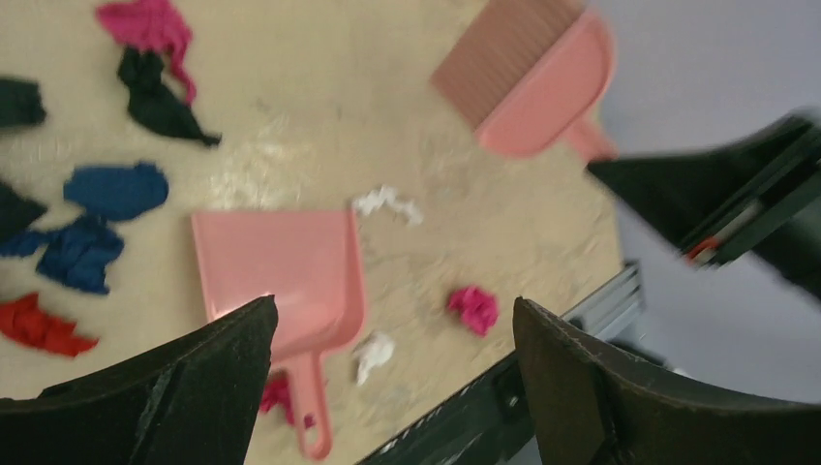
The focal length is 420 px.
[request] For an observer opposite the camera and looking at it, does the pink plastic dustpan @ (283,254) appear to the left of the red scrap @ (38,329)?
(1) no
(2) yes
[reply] (2)
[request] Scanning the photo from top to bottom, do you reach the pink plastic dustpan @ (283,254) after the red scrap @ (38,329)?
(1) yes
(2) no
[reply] (2)
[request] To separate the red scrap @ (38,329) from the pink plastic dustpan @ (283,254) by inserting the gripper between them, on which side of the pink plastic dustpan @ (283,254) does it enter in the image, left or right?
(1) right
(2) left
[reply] (2)
